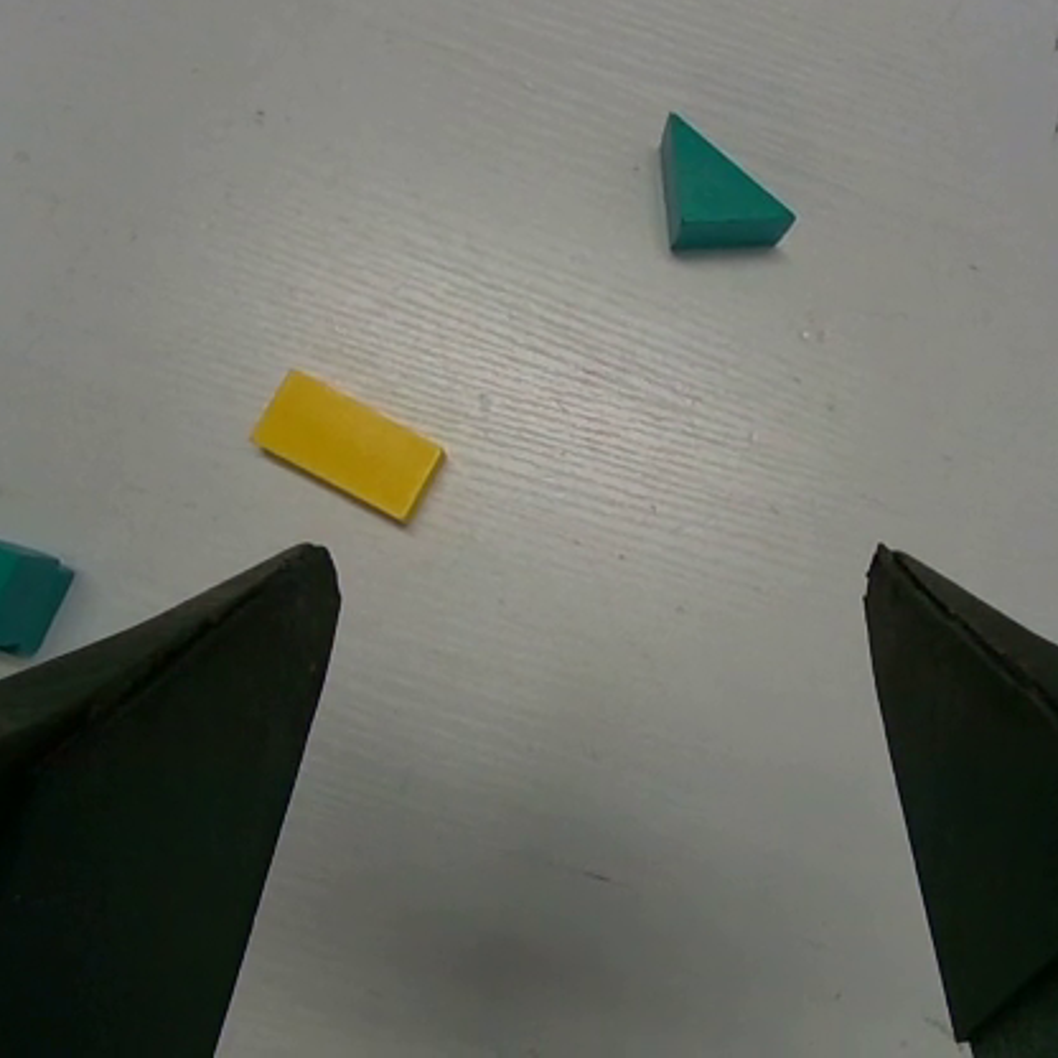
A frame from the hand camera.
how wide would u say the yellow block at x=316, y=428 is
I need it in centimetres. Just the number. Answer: 2.4
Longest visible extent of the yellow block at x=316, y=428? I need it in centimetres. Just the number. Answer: 5.0
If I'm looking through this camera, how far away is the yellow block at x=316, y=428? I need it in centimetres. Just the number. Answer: 28.5
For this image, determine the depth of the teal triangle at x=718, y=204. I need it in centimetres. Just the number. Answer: 29.4
